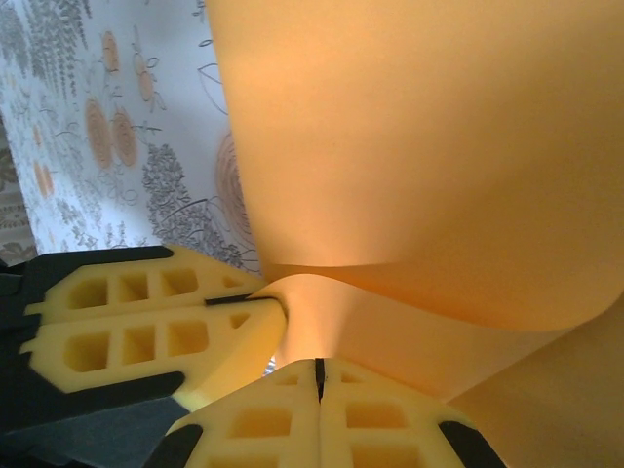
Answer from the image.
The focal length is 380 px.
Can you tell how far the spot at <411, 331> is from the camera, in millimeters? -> 80
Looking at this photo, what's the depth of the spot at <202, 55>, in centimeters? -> 12.5
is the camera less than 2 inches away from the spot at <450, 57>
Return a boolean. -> false
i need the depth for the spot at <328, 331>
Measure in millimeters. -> 96
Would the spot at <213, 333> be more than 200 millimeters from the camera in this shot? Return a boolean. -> false
